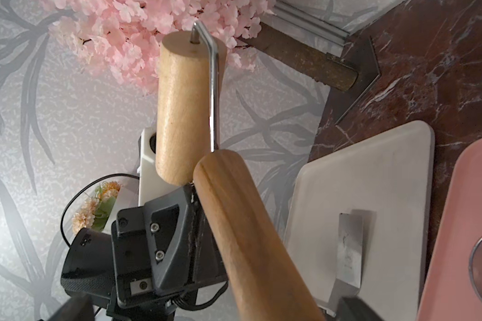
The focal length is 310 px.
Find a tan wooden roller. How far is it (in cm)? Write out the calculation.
Position in the image: (263, 280)
Edge pixels: (233, 293), (297, 272)
Span in pixels = √((297 − 233)² + (293 − 272)²) = 67 px
Real span ≈ 2.4 cm
Depth = focal length × real span / span in pixels = 310 × 2.4 / 67 = 11.1 cm
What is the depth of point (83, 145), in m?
0.78
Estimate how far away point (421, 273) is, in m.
0.36
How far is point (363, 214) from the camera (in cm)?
49.9
